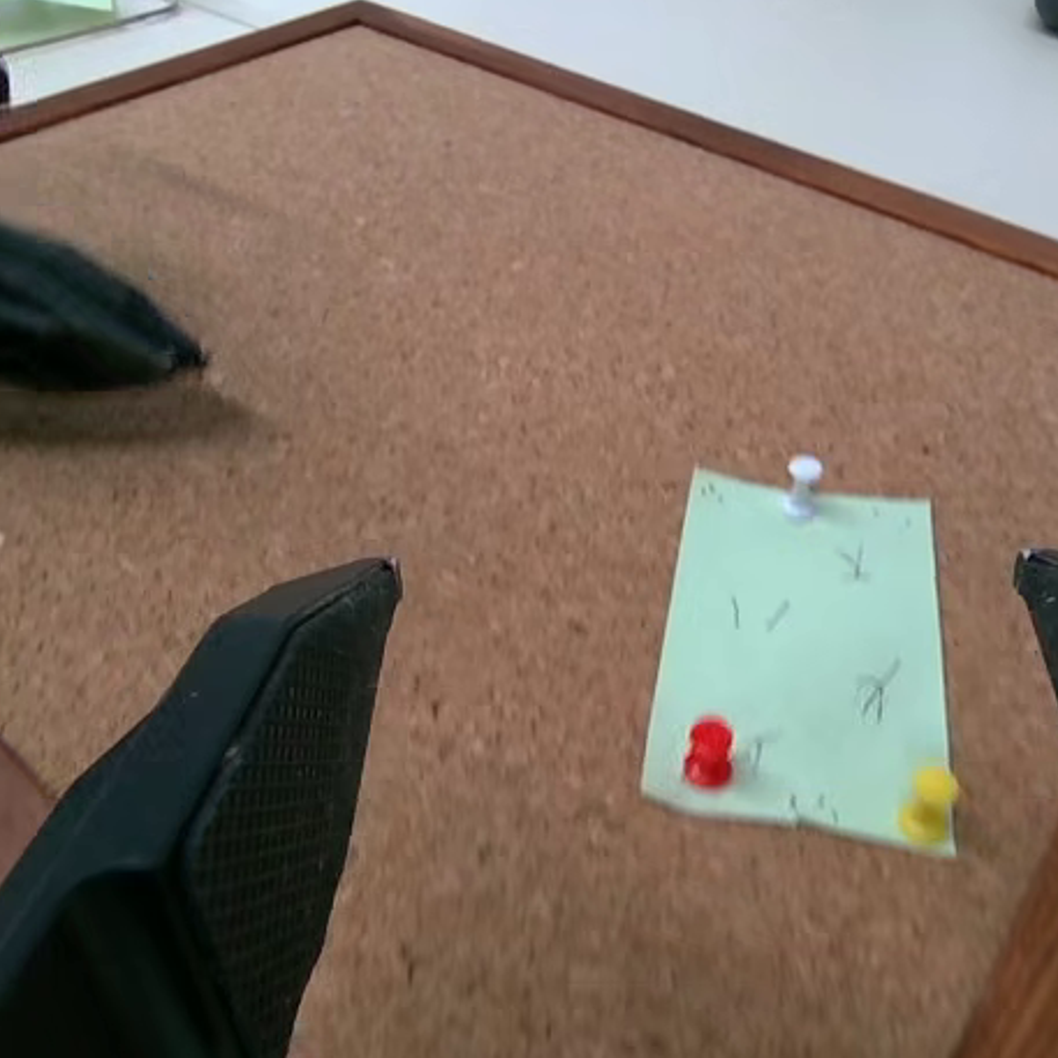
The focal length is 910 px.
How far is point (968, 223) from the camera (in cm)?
27.6
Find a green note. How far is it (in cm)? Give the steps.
Position in the image: (806, 654)
Edges: (667, 622), (944, 668)
Span in pixels = sqrt((944 - 667)**2 + (668 - 622)**2) = 281 px
Physical span ~ 5.1 cm
Distance from the camera = focal length * physical span / span in pixels = 910 * 5.1 / 281 = 16.5 cm
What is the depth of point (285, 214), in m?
0.269
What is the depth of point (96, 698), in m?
0.155
